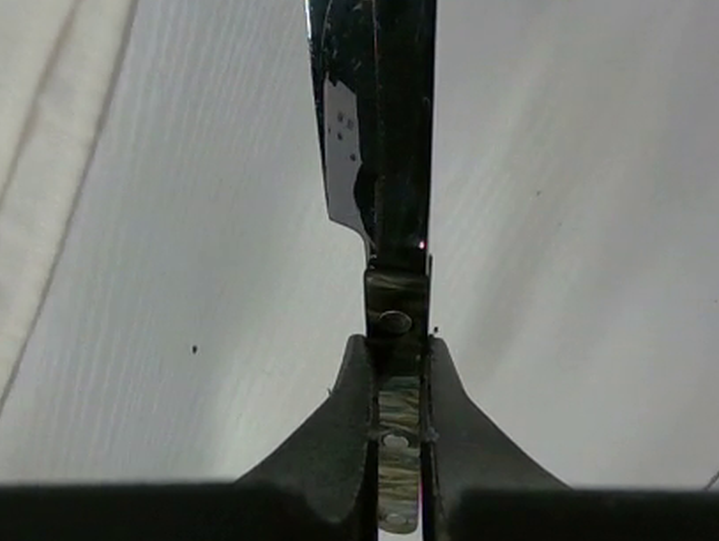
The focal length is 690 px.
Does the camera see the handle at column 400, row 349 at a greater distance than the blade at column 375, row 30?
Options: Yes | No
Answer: Yes
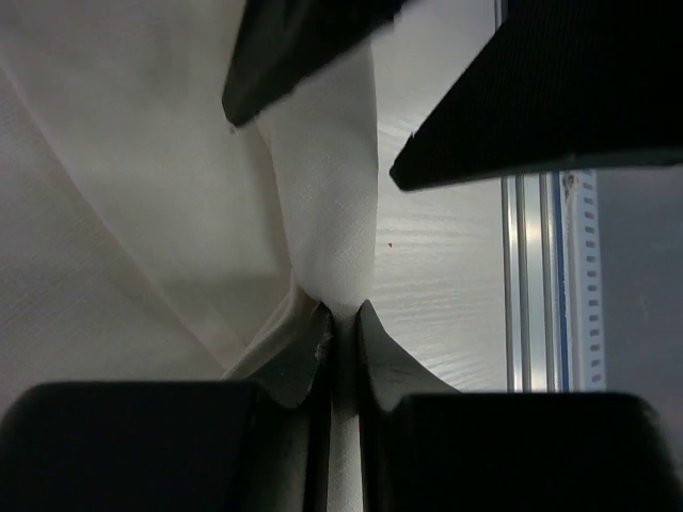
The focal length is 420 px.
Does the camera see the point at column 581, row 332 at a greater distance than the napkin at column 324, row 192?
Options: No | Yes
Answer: Yes
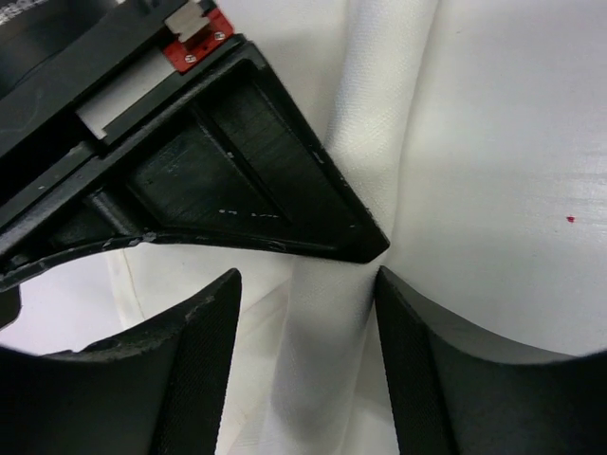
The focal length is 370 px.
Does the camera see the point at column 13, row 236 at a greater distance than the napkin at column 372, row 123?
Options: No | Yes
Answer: No
